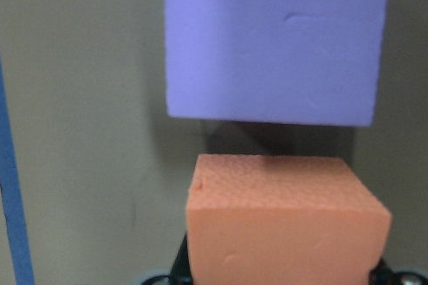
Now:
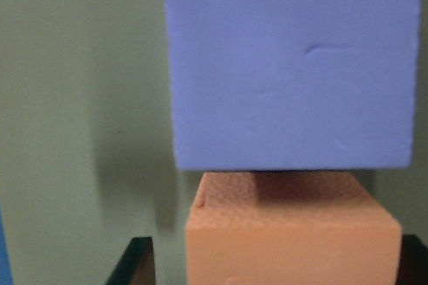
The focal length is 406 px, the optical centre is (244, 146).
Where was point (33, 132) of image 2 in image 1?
[45, 81]
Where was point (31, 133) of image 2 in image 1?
[44, 82]
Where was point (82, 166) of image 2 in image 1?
[89, 115]
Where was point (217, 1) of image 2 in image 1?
out of view
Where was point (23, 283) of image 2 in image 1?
[34, 217]
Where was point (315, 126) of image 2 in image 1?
[290, 85]
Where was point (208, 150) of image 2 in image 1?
[196, 101]
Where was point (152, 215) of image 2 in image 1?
[150, 163]
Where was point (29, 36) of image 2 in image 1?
out of view
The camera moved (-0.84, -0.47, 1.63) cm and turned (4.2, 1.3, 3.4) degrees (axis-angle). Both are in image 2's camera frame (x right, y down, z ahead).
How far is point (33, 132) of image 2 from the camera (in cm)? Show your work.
Match in image 1: (45, 81)
Lens distortion: small
Without the rotation = (45, 81) rotated by (-4.2, -1.3, -3.4) degrees = (32, 123)
Parallax in y = 123 - 132 = -9 px, too small to triangulate
Estimated depth ≈ 16.7 cm
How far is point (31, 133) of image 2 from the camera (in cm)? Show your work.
Match in image 1: (44, 82)
Lens distortion: small
Without the rotation = (44, 82) rotated by (-4.2, -1.3, -3.4) degrees = (31, 124)
Parallax in y = 124 - 133 = -9 px, too small to triangulate
Estimated depth ≈ 16.7 cm
